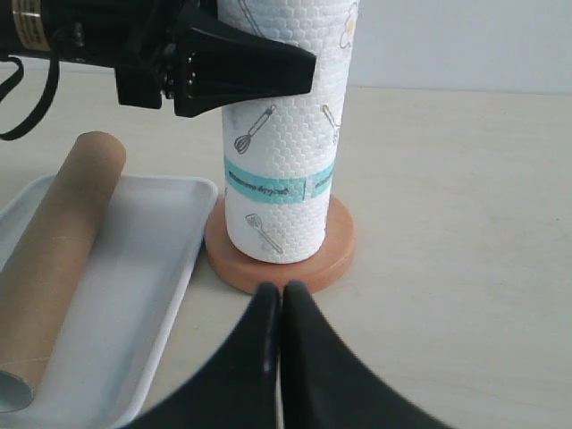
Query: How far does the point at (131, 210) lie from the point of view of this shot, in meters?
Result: 0.423 meters.
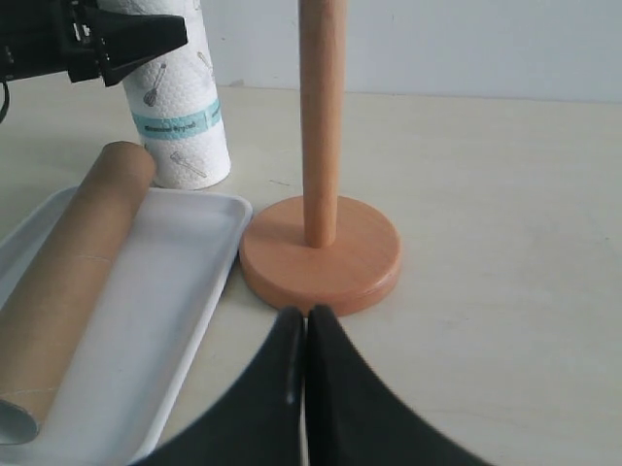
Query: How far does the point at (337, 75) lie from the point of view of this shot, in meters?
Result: 0.286 meters.
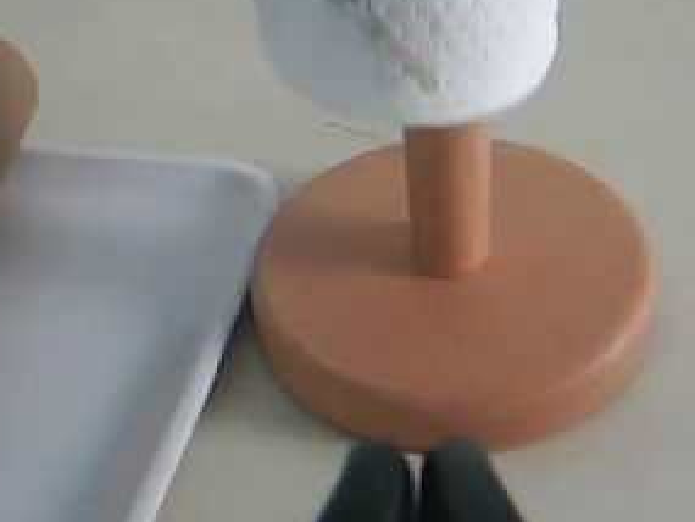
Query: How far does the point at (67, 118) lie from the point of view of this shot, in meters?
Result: 0.498 meters.
